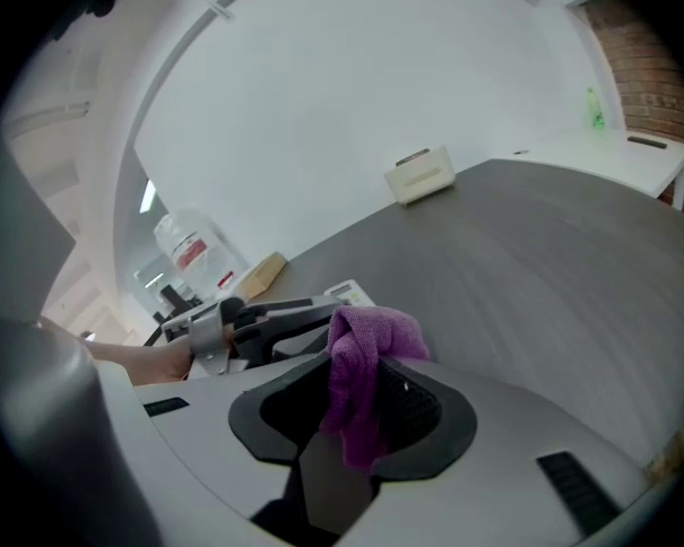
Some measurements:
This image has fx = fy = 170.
Depth to the purple cloth @ [364, 375], please. In centimeters, please. Just the number.
Answer:
9.3
Please compare the point at [450, 349] and the white box @ [421, 173] and say which is nearer to the camera.
Answer:
point at [450, 349]
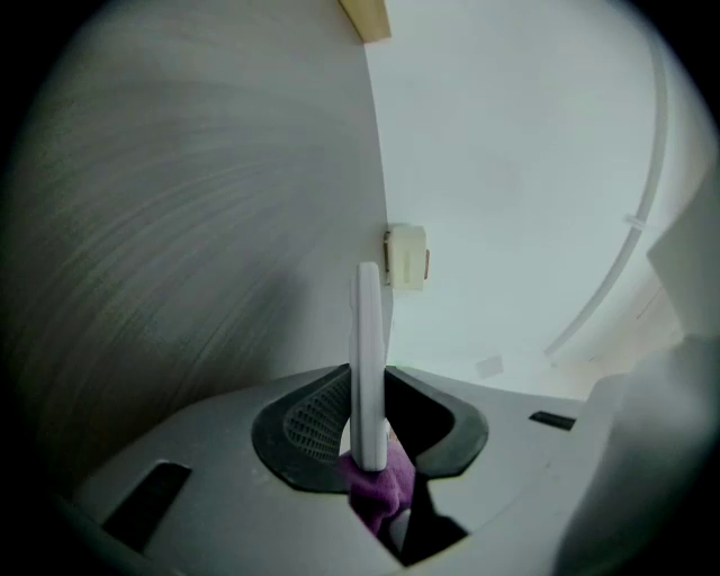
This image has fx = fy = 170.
Depth to the white remote @ [369, 356], please. In centimeters, please. Just the number.
Answer:
10.1
Please compare the point at [388, 314] and the point at [237, 383] and say which is nearer to the camera.
Answer:
point at [237, 383]
